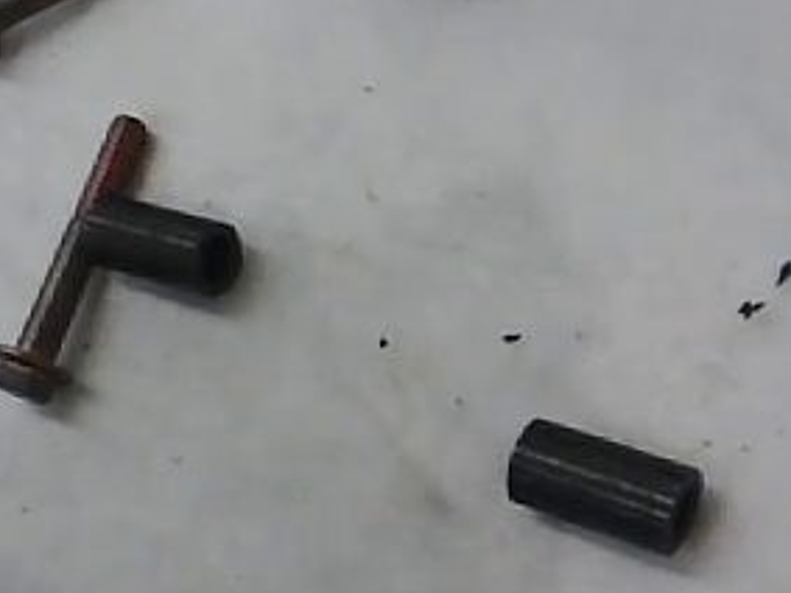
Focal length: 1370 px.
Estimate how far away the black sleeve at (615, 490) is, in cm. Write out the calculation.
Physical size ≈ 3.8 cm
Edges: (509, 455), (698, 518)
Size in pixels = sqrt((698 - 509)^2 + (518 - 455)^2) = 199 px
Distance = focal length * physical size / size in pixels = 1370 * 3.8 / 199 = 26.2 cm
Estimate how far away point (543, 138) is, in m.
0.300
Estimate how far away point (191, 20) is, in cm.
34.7
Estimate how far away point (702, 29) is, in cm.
29.1
